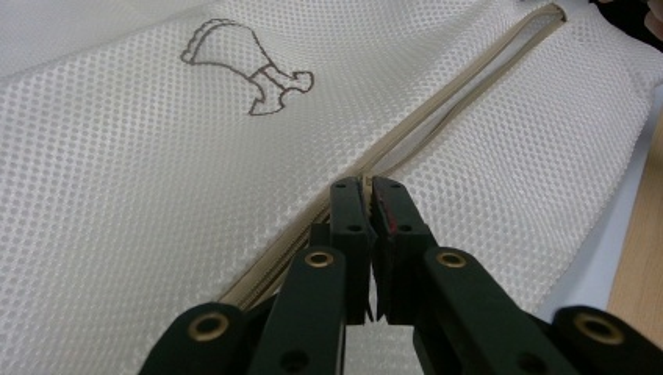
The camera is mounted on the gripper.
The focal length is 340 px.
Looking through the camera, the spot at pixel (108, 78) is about 17.1 centimetres away.
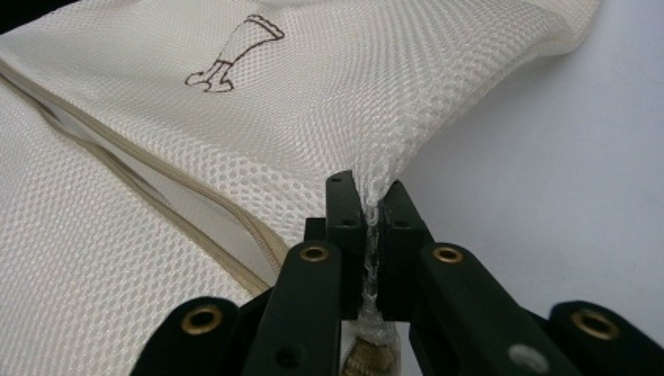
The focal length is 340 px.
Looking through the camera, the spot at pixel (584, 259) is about 15.5 centimetres away.
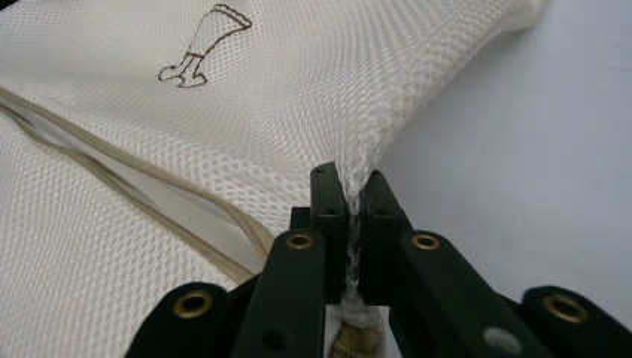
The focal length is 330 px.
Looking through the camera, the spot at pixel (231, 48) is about 22.7 centimetres away.
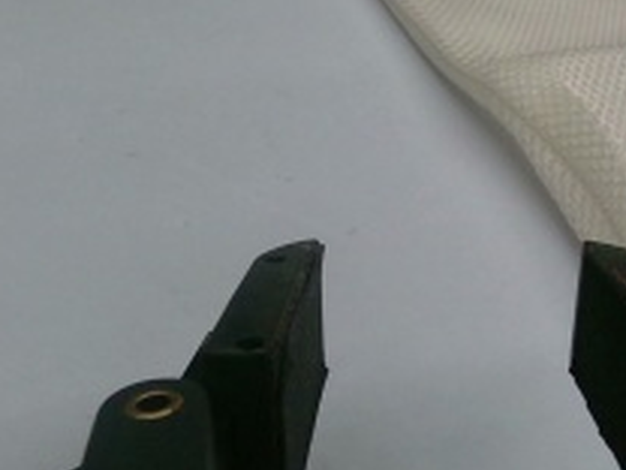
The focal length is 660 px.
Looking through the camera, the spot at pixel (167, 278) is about 19.9 centimetres away.
